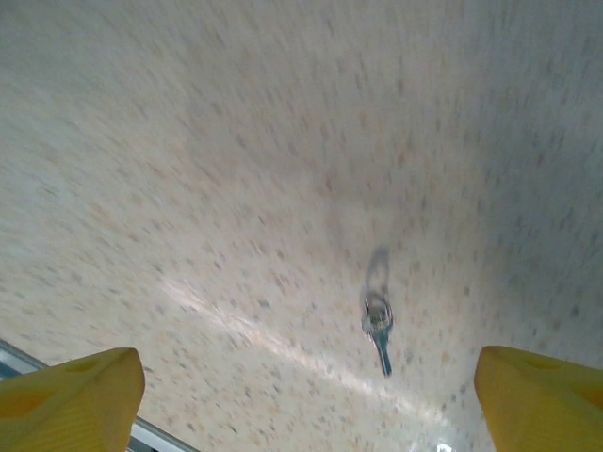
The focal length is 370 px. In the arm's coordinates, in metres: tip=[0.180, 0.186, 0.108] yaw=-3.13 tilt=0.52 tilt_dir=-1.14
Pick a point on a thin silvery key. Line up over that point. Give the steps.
Thin silvery key: at (378, 319)
Spot straight below the gripper: (351, 299)
Gap right in the image ≈ 0.013 m
Gap up in the image ≈ -0.010 m
Image right, in the arm's axes = (cos(yaw), sin(yaw)) = (cos(-3.13), sin(-3.13)) = (-1.000, -0.012)
Image up, in the arm's axes = (-sin(yaw), cos(yaw)) = (0.012, -1.000)
Move = gap right · image right + gap up · image up = 0.013 · (-1.000, -0.012) + (-0.010) · (0.012, -1.000) = (-0.013, 0.010) m
Target = tip + move = (0.180, 0.186) + (-0.013, 0.010) = (0.167, 0.196) m
Length of the move = √((-0.013)² + 0.010²) = 0.016 m
Lined up to begin with (within 0.02 m)? 0.016 < 0.02, so yes
